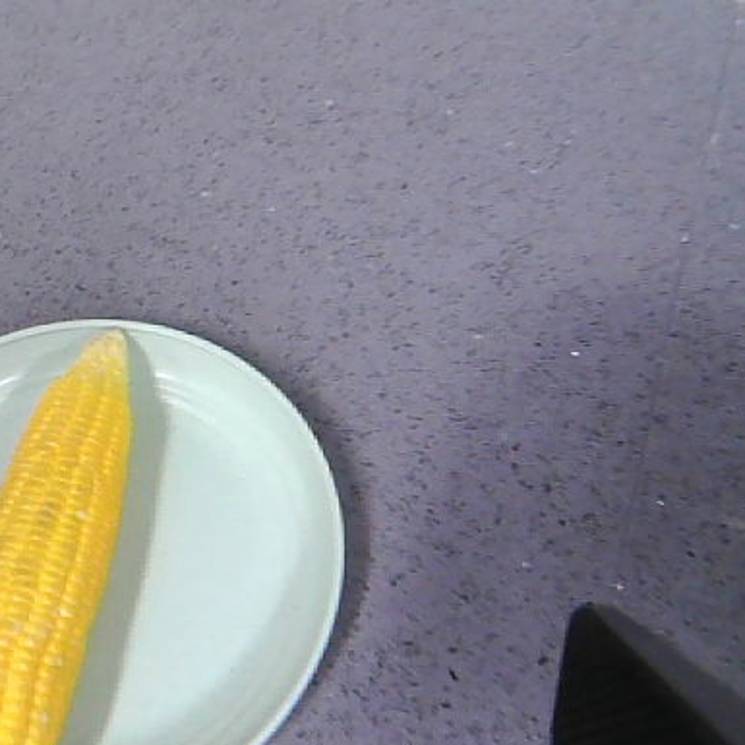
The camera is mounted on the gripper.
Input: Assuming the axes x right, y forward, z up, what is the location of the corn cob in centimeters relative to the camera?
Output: (-7.9, 31.9, -4.6)
